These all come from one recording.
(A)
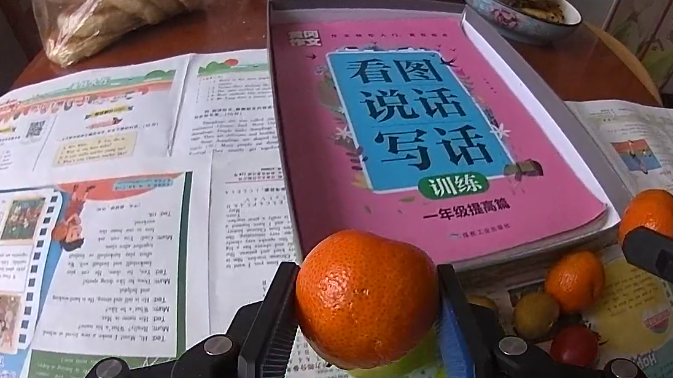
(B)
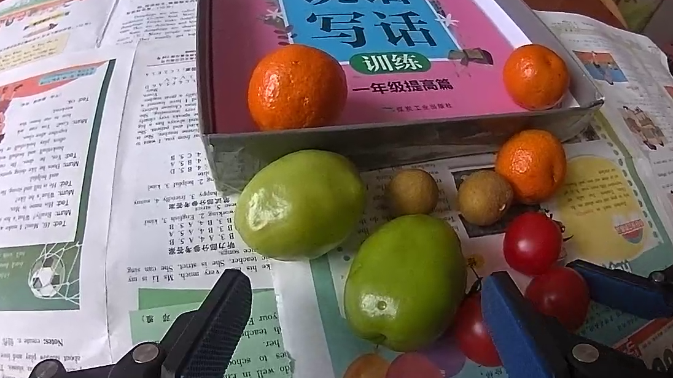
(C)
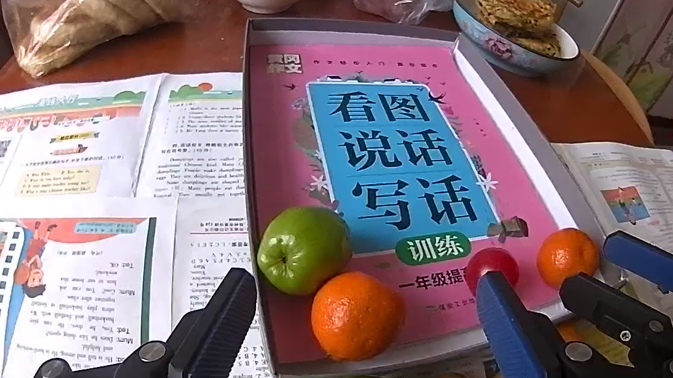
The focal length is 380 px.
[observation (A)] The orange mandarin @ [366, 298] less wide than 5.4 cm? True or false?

True.

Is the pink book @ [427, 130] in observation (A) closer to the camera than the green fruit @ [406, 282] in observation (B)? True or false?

False.

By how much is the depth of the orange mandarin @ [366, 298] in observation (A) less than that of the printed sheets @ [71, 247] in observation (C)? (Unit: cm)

8.5 cm.

